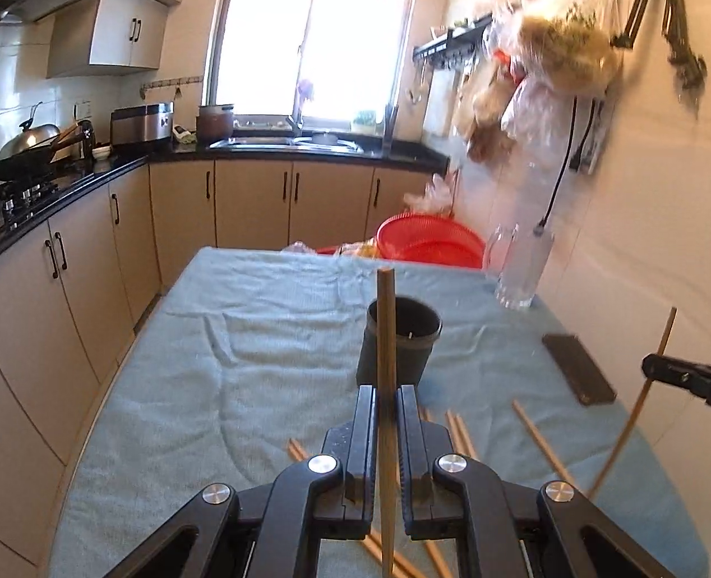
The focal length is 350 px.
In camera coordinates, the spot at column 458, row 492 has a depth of 6.7 centimeters.
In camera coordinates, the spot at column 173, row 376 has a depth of 36.0 centimeters.
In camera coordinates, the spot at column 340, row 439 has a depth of 9.1 centimeters.
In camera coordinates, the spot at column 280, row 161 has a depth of 143.4 centimeters.
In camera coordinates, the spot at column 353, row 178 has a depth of 150.0 centimeters.
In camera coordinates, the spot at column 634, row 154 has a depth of 47.6 centimeters.
